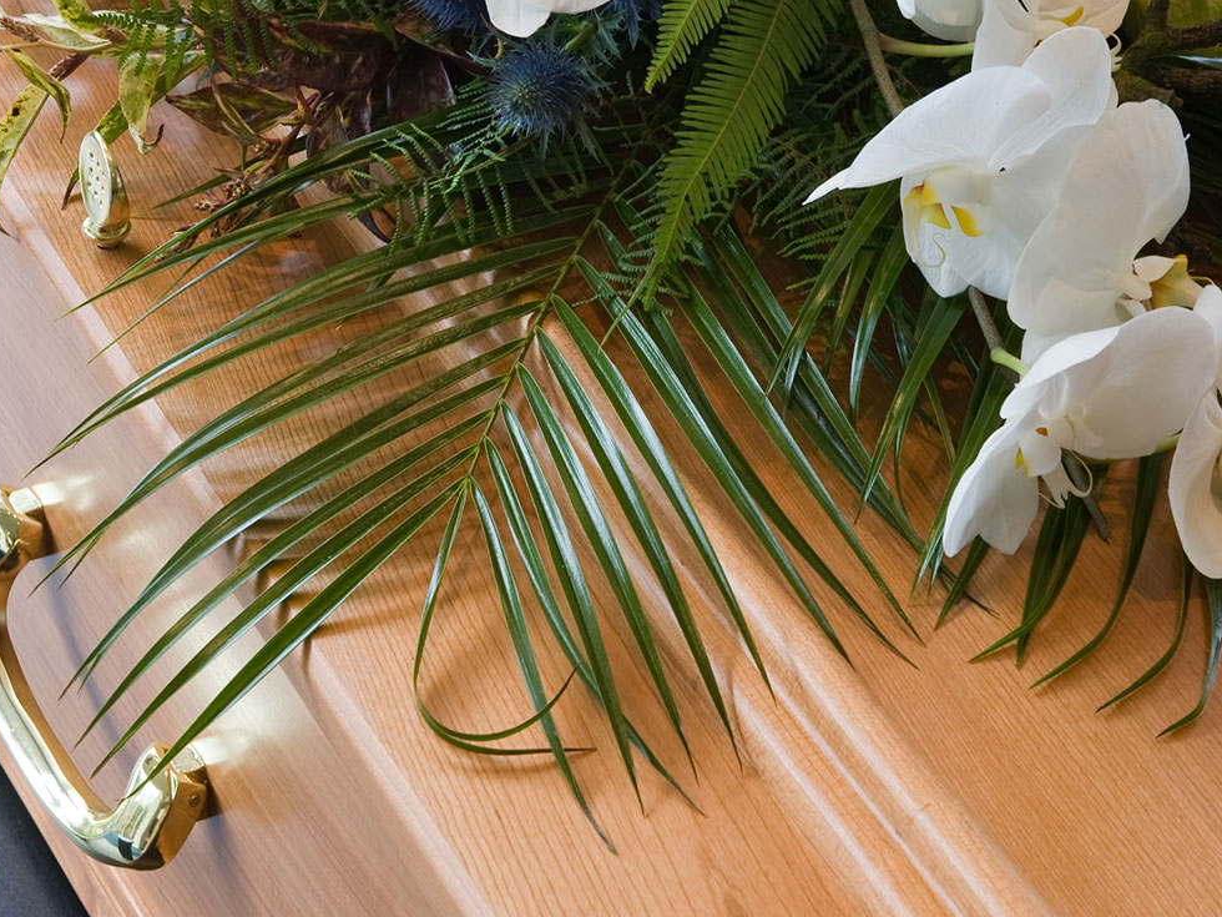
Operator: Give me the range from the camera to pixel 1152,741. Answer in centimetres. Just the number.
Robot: 66.3
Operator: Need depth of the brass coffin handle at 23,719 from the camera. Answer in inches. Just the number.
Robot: 33.3
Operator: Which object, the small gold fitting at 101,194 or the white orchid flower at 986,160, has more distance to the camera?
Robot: small gold fitting
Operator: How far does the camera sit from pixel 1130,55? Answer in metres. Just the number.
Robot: 0.720
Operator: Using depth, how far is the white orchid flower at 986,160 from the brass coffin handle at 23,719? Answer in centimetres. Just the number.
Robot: 46.3
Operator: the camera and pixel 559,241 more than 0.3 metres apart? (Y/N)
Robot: Y
